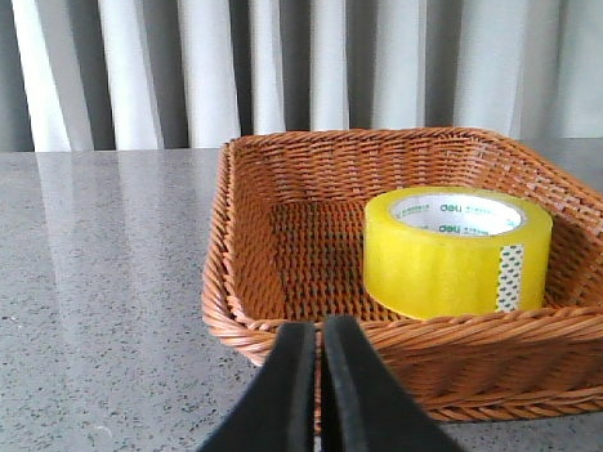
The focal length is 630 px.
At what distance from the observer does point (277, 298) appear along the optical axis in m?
0.379

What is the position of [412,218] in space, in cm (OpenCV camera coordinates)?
(7.4, -0.5, 41.5)

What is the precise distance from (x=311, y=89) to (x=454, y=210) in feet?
1.271

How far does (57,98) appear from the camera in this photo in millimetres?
735

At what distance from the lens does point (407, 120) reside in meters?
0.762

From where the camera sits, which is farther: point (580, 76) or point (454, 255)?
point (580, 76)

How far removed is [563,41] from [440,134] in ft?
1.038

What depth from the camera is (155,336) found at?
372 millimetres

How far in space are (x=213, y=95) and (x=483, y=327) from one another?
1.880 ft

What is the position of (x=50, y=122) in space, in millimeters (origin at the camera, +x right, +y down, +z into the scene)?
(-291, -121, 751)

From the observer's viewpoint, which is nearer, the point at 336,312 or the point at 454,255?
the point at 454,255

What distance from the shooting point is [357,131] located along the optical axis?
1.809 ft

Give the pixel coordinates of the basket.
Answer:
(264, 250)

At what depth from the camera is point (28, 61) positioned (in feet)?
2.378

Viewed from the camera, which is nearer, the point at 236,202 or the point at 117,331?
the point at 117,331

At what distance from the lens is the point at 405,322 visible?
247 millimetres

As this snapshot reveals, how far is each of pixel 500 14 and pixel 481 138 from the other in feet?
0.819

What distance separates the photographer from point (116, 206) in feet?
1.897
